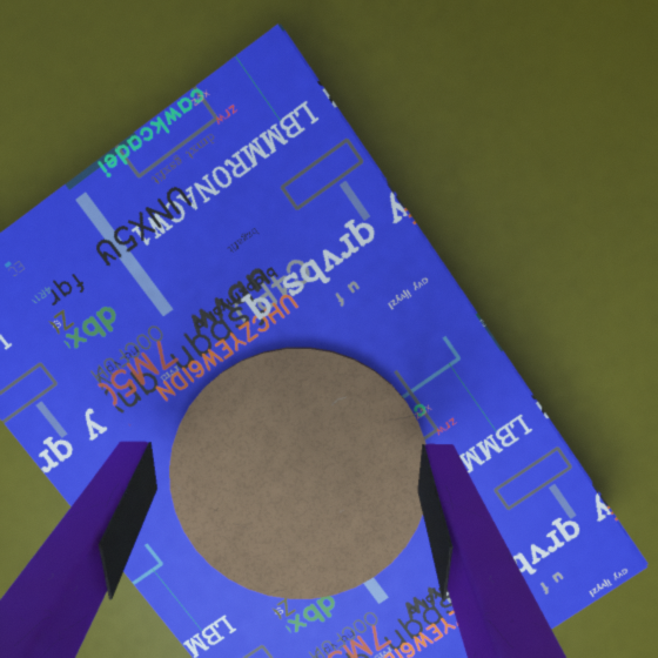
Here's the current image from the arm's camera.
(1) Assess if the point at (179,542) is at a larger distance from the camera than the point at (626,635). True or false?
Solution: false
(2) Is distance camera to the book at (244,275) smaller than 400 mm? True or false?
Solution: true
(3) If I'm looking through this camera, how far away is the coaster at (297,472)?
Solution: 190 mm
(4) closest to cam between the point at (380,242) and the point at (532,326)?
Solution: the point at (380,242)
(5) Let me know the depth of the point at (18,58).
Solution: 211 mm
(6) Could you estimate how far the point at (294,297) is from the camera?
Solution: 187 mm
